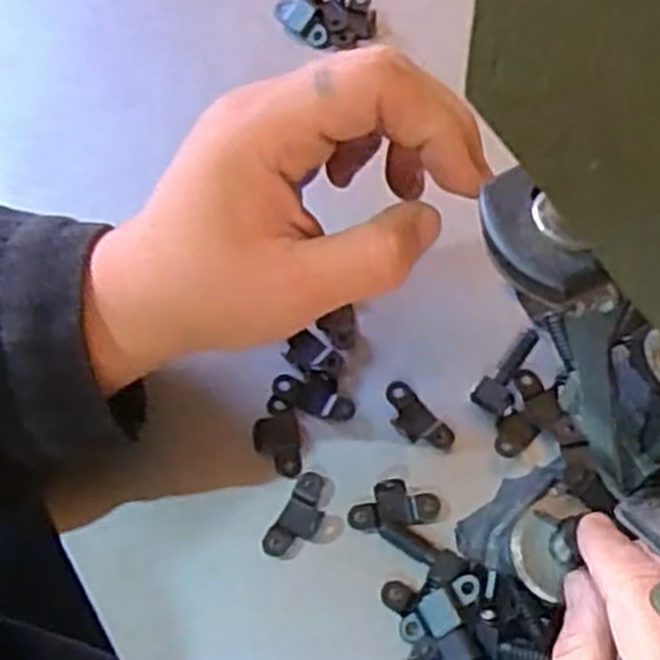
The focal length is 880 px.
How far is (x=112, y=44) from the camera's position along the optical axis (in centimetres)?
45.0

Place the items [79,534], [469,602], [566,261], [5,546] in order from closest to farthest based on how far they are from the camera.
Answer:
[566,261] → [469,602] → [79,534] → [5,546]

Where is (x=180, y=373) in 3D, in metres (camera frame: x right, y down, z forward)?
(-0.059, 0.018, 0.357)

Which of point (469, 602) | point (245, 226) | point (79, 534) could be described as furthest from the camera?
point (79, 534)

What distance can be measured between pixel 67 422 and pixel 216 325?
6.3cm

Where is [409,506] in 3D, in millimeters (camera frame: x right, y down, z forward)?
(30, 67, 327)

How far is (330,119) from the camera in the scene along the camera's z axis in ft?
0.844

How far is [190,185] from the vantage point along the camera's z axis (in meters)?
0.264

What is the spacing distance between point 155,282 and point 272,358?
91 mm

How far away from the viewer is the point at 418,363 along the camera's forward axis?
0.359 metres

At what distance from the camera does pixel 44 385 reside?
0.951ft

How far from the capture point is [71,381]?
0.288 m

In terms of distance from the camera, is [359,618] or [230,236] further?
[359,618]

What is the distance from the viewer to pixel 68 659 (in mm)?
486

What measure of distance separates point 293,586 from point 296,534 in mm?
19

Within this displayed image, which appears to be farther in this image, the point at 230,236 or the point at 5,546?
the point at 5,546

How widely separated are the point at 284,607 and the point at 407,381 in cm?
10.1

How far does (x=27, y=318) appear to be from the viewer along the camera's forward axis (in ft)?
0.951

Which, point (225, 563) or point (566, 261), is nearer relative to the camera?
point (566, 261)

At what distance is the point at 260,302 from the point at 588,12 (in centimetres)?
18.7

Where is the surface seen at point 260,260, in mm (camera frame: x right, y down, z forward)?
(-20, -20, 264)

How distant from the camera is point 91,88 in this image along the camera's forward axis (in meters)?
0.440

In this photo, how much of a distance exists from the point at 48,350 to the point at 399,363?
0.450 ft
